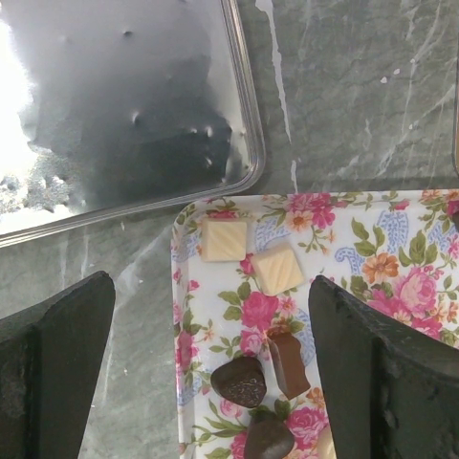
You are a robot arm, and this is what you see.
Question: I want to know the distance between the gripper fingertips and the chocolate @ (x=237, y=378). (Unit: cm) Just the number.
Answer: 12.4

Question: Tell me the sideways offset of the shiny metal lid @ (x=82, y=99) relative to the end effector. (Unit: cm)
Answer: left by 7.9

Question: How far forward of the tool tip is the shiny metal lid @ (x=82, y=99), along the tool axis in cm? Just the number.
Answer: 13.0

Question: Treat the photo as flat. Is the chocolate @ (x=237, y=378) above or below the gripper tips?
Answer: below

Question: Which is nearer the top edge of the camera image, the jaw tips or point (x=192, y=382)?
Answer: the jaw tips

